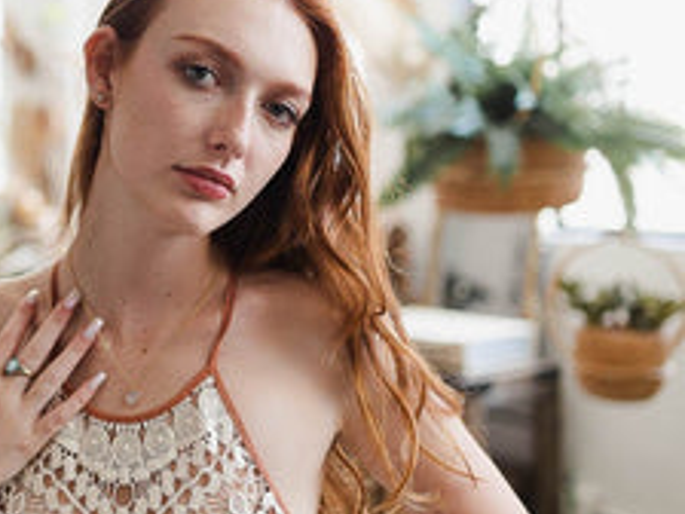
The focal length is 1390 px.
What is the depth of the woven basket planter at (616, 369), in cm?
376.0
